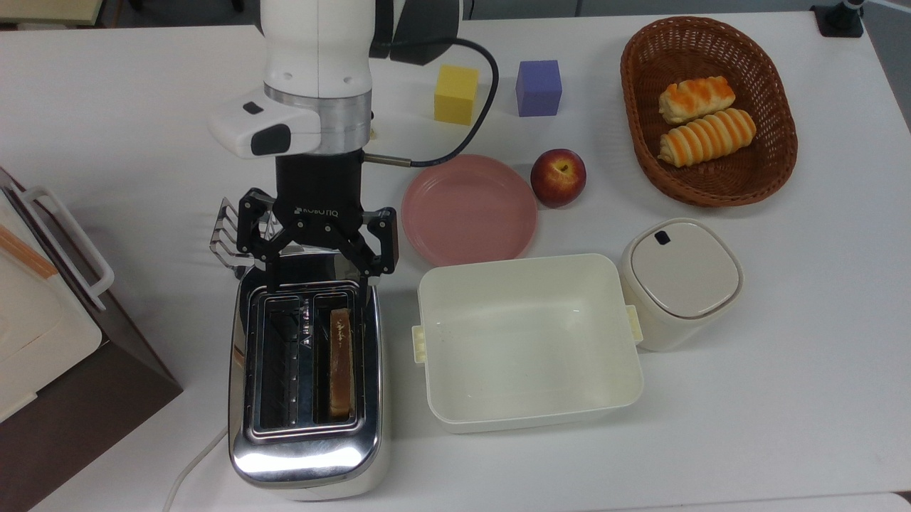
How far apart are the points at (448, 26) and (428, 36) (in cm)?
2.1
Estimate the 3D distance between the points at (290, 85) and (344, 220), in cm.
13.6
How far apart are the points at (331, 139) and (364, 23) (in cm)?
9.3
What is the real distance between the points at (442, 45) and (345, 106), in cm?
13.3
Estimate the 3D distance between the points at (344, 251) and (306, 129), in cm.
13.1
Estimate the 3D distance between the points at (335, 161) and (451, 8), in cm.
17.4
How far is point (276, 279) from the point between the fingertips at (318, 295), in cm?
4.5
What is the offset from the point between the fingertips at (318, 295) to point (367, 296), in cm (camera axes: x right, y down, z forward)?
5.1, 0.1, -1.3
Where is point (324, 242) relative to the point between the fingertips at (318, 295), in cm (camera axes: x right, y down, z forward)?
1.5, -5.3, -4.3
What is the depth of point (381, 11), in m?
0.549
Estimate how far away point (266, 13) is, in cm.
48.5
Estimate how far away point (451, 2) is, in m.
0.562
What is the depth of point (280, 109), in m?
0.490
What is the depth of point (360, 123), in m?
0.524
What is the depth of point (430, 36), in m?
0.568
